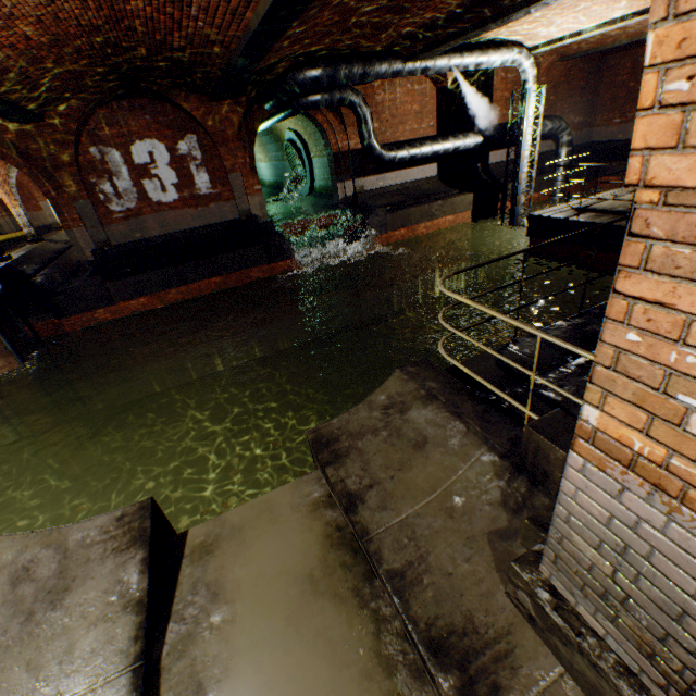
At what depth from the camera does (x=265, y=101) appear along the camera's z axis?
11898 mm

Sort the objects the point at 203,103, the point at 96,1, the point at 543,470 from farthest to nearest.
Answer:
1. the point at 203,103
2. the point at 96,1
3. the point at 543,470

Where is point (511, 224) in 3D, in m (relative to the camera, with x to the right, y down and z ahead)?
(6.60, -4.98, 14.04)

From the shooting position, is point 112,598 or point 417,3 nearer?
point 112,598

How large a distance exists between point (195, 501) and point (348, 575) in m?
8.49

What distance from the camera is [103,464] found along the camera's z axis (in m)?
11.2

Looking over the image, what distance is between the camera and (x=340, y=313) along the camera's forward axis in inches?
592

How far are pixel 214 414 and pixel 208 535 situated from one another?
965 cm

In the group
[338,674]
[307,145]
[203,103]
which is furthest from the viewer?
[307,145]

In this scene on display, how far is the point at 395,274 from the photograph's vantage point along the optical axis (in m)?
15.1

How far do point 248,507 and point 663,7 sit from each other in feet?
13.8

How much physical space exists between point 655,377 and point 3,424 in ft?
52.5

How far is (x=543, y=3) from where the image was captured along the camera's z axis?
6.25 meters

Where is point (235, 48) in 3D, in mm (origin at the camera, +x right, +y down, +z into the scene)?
(-2076, -5525, 6418)

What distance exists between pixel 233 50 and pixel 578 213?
905 centimetres

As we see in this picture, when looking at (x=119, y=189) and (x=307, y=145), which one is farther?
(x=307, y=145)

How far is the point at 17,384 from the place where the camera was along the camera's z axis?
9.29 metres

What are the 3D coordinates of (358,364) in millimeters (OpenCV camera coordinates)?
(416, 678, 14000)

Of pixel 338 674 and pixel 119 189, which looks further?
pixel 119 189

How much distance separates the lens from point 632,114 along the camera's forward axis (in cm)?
1744

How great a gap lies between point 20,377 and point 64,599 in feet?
30.7

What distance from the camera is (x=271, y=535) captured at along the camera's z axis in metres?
3.27

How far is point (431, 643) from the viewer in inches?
86.6
